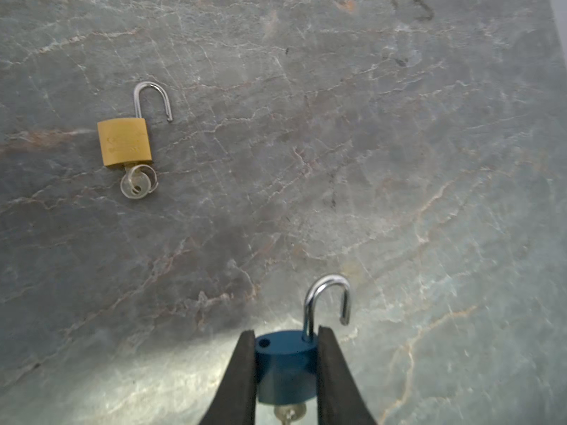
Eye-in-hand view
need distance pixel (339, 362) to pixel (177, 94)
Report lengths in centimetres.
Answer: 16.6 cm
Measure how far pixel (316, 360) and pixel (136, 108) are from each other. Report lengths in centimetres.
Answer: 16.0 cm
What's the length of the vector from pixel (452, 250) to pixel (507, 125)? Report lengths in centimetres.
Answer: 15.1 cm
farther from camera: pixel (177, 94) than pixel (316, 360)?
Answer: yes
